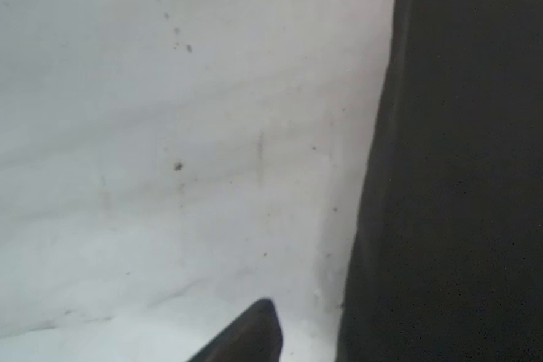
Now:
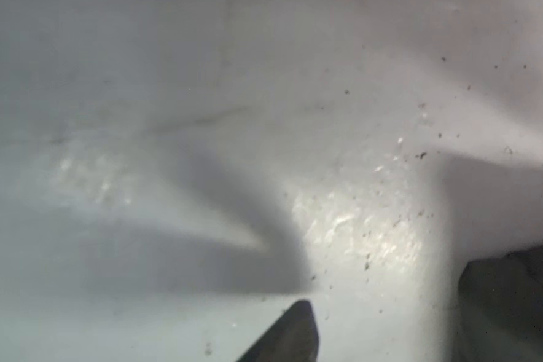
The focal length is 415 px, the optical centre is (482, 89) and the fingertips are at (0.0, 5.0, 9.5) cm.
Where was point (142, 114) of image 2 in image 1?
[146, 293]
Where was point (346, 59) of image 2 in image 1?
[258, 227]
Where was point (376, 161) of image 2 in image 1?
[301, 315]
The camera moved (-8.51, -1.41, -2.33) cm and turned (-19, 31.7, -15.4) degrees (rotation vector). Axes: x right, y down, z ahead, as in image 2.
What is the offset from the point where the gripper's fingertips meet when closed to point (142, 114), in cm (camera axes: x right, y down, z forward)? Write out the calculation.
Same point in image 1: (146, 293)
Lens distortion: small
Without the rotation = (146, 293) rotated by (19, -31.7, 15.4) degrees = (-665, 38)
Disparity in x = -665 - 142 = -807 px
Pixels from centre = -665 - 482 = -1147 px
Depth = (focal length × move right - pixels from centre × move ahead) / disparity = (415 × (-8.51) - (-1147) × (-2.33)) / (-807) = (-3531.65 - 2672.51) / (-807) = -6204.16 / (-807) = 7.7 cm
Right of the camera = (x - centre x) × depth / focal length = (142 - 482) × 7.7 / 415 = -6.3 cm
Down from the camera = (y - centre y) × depth / focal length = (114 - 89) × 7.7 / 415 = 0.5 cm
From the fingertips = (right, down, depth) - fingertips = (-6.3, 0.5, 7.7) - (0.0, 5.0, 9.5) = (-6.3, -4.5, -1.8) cm
Between the fingers? no
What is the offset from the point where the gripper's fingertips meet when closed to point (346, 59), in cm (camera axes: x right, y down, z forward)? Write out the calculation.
Same point in image 1: (258, 227)
Lens distortion: small
Without the rotation = (258, 227) rotated by (19, -31.7, 15.4) degrees = (-248, -25)
Disparity in x = -248 - 346 = -594 px
Pixels from centre = -248 - 482 = -730 px
Depth = (focal length × move right - pixels from centre × move ahead) / disparity = (415 × (-8.51) - (-730) × (-2.33)) / (-594) = (-3531.65 - 1700.9) / (-594) = -5232.55 / (-594) = 8.8 cm
Right of the camera = (x - centre x) × depth / focal length = (346 - 482) × 8.8 / 415 = -2.9 cm
Down from the camera = (y - centre y) × depth / focal length = (59 - 89) × 8.8 / 415 = -0.6 cm
From the fingertips = (right, down, depth) - fingertips = (-2.9, -0.6, 8.8) - (0.0, 5.0, 9.5) = (-2.9, -5.6, -0.7) cm
Between the fingers? no
